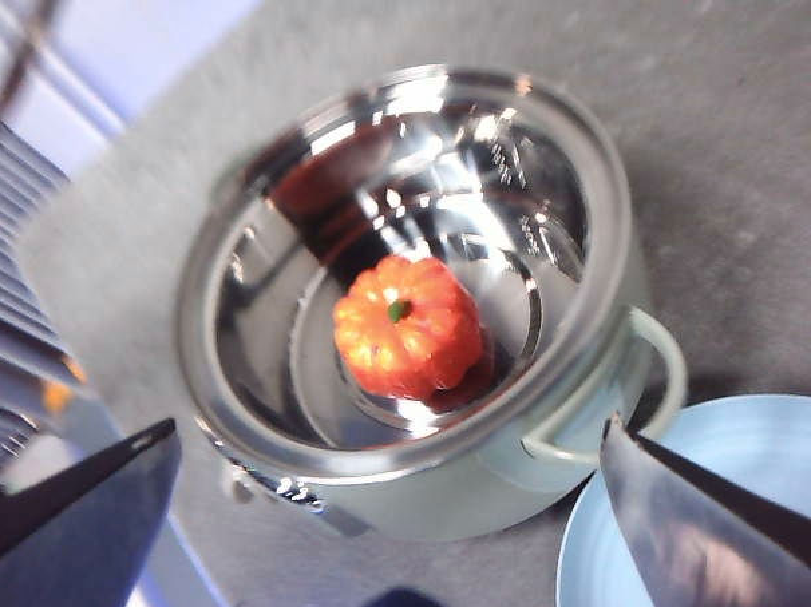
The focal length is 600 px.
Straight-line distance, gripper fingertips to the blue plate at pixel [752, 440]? I'd put it at 10.0 in.
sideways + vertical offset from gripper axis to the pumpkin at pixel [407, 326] Go 0.3 in right and 1.6 in down.
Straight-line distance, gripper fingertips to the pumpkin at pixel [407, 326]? I'd put it at 6.7 in.
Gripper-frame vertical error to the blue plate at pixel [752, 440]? It's 3.8 in down.
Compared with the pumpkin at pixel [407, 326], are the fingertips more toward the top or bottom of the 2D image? The fingertips are nearer the bottom of the 2D image than the pumpkin at pixel [407, 326].
